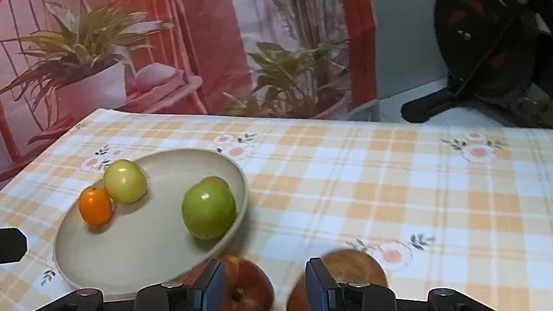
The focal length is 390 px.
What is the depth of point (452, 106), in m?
1.336
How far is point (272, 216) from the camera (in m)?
0.348
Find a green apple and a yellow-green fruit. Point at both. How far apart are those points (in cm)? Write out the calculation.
Green apple: pixel (208, 210), depth ~ 31.1 cm
Yellow-green fruit: pixel (124, 180), depth ~ 37.4 cm
Offset across the image ~ 10.0 cm
Depth offset = 37.4 - 31.1 = 6.3 cm
Straight-line distance = sqrt(offset across the image**2 + depth offset**2) = sqrt(10.0**2 + 6.3**2) = 11.8 cm
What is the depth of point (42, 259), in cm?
35.7
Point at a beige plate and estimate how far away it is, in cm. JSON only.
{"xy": [118, 255], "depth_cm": 33.6}
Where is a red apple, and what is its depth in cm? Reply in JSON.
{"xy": [245, 305], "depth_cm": 22.2}
